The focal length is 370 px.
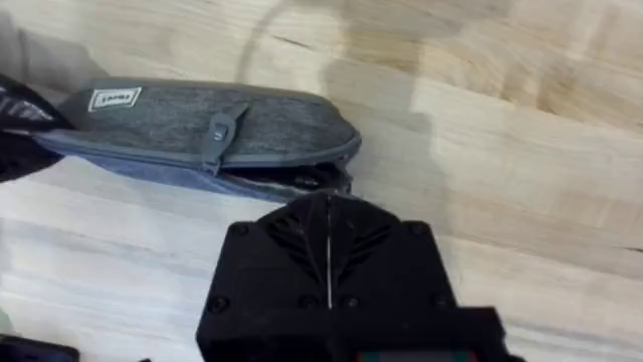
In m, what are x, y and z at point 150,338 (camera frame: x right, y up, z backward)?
(-0.194, -0.180, -0.406)

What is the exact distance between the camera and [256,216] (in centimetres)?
35.5

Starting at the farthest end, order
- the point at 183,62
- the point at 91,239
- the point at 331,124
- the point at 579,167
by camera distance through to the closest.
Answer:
the point at 91,239
the point at 579,167
the point at 183,62
the point at 331,124

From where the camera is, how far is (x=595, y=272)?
0.379 m

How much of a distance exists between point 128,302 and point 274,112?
27.7 cm

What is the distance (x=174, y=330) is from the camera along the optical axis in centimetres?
40.2

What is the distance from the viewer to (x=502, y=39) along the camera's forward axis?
11.75 inches

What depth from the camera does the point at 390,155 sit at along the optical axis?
0.333 m

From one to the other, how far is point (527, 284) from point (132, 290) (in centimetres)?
41.4

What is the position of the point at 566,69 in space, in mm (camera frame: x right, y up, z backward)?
(201, 89, -307)

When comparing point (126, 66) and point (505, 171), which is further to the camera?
point (505, 171)

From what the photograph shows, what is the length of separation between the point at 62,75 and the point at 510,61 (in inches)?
14.73

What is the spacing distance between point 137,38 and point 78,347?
1.135ft

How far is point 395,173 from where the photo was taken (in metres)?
0.339

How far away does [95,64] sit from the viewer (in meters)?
0.305

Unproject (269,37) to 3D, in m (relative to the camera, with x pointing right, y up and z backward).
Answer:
(-0.045, 0.112, -0.298)

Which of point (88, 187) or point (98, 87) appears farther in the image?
point (88, 187)

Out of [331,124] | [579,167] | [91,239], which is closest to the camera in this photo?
[331,124]

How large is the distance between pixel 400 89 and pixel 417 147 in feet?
0.177

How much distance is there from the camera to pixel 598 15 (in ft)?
0.960

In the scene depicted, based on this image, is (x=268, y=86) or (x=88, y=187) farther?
(x=88, y=187)

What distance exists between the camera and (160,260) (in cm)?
37.1

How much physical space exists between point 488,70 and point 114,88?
300 millimetres
